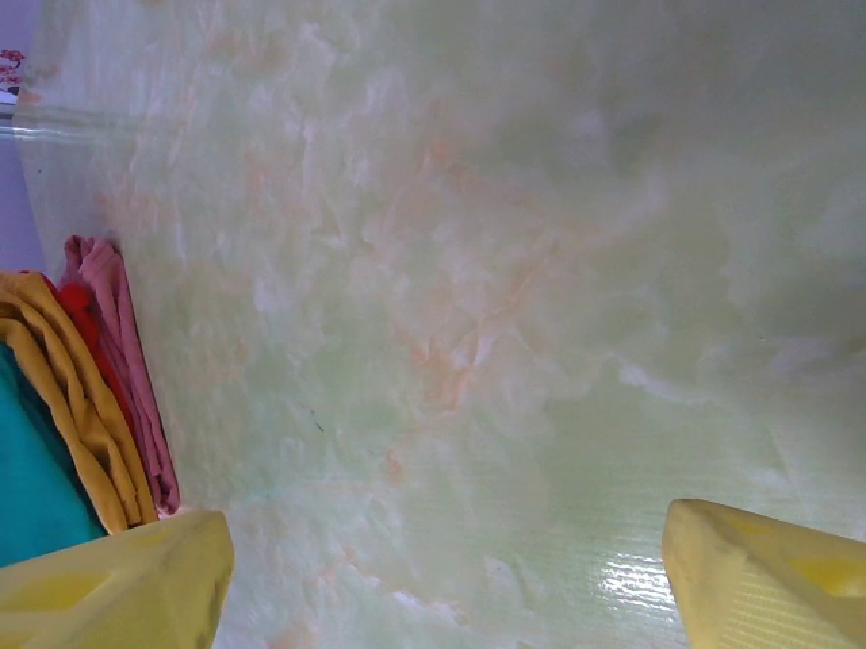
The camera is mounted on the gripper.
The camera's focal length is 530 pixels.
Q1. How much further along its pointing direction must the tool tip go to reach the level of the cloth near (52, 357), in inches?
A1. Around 9.5 in to go.

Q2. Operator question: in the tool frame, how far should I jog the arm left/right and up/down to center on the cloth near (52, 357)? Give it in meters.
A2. It's 0.263 m to the left and 0.096 m down in the gripper's frame.

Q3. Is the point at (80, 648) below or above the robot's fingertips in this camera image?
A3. The point at (80, 648) appears below the robot's fingertips in the camera image.

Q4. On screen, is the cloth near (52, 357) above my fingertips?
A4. Yes.

